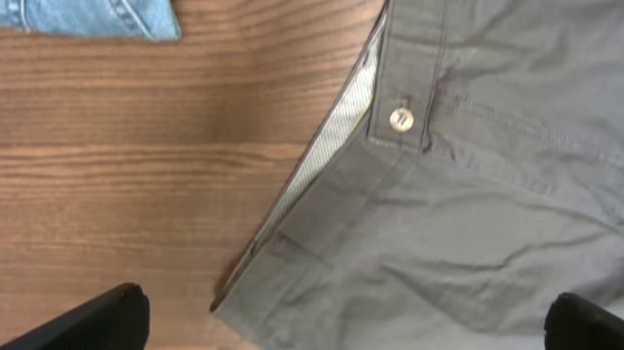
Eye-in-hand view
Query: If the image centre were the origin and the x-axis pointed right, would the grey trousers at (544, 171)'s x value be negative or positive?
1. negative
2. positive
Result: 2.
Query: If someone looks at this photo as it is, which side, right or left, should they search for the grey trousers at (544, 171)?
1. right
2. left
Result: 1.
